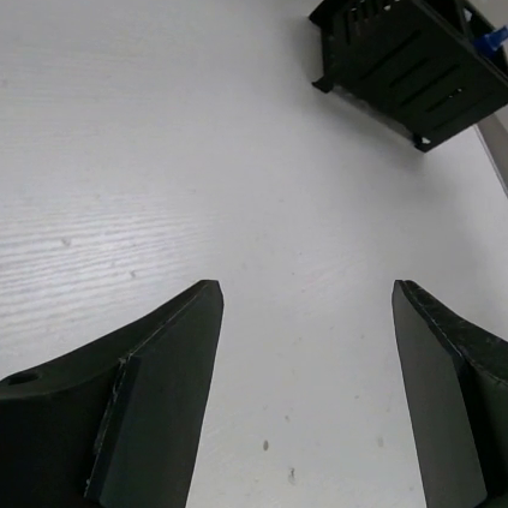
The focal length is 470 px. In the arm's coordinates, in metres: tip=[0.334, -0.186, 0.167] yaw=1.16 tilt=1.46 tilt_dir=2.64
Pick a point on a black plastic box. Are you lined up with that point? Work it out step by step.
Black plastic box: pixel (399, 64)
Spot straight below the gripper: (121, 384)
Error right in the picture: about 0.171 m
Error up in the picture: about 0.318 m
Picture right, in the arm's axes = (cos(yaw), sin(yaw)) = (cos(1.16), sin(1.16)) = (0.399, 0.917)
Picture up, in the arm's axes = (-sin(yaw), cos(yaw)) = (-0.917, 0.399)
Move = error right * picture right + error up * picture up = 0.171 * (0.399, 0.917) + 0.318 * (-0.917, 0.399) = (-0.223, 0.284) m
Goal = tip + move = (0.334, -0.186) + (-0.223, 0.284) = (0.111, 0.098) m
Distance to move = sqrt((-0.223)^2 + 0.284^2) = 0.361 m
Lined up (within 0.02 m)? 0.361 >= 0.02, so no
